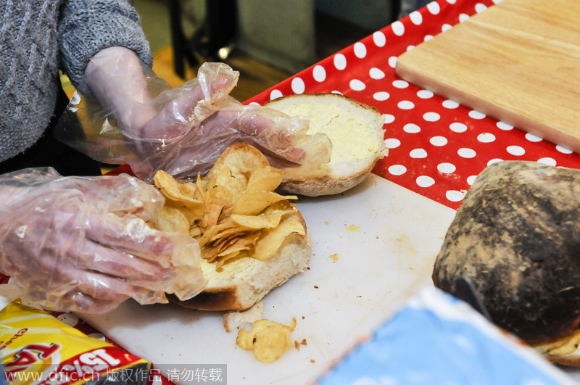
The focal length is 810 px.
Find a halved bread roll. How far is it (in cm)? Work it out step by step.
Pixel: (251, 275)
Edges: (183, 306), (310, 243)
Size in pixels = sqrt((310 - 183)**2 + (306 - 243)**2) = 142 px
Physical size ~ 11.3 cm
Distance = focal length * physical size / size in pixels = 810 * 11.3 / 142 = 64.5 cm
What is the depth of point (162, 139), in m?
0.717
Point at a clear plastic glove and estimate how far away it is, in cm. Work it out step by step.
Pixel: (176, 121)
Edges: (69, 104), (330, 145)
Size in pixels = sqrt((330 - 69)**2 + (145 - 104)**2) = 264 px
Physical size ~ 23.8 cm
Distance = focal length * physical size / size in pixels = 810 * 23.8 / 264 = 73.0 cm
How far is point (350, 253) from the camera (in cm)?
69.6
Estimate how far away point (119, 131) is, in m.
0.738
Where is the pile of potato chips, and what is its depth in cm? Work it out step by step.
Pixel: (230, 207)
Edges: (165, 203), (296, 212)
Size in pixels = sqrt((296 - 165)**2 + (212 - 203)**2) = 131 px
Physical size ~ 10.6 cm
Distance = focal length * physical size / size in pixels = 810 * 10.6 / 131 = 65.5 cm
